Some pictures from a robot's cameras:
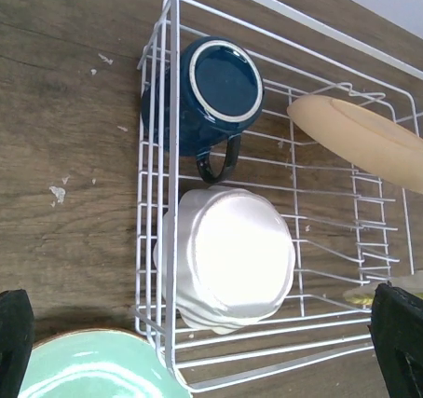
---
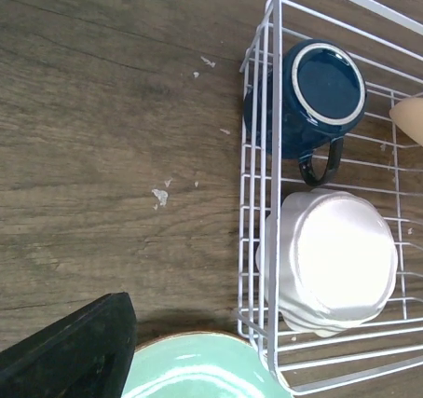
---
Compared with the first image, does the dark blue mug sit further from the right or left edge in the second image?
left
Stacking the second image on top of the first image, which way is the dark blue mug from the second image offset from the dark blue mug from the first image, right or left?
right
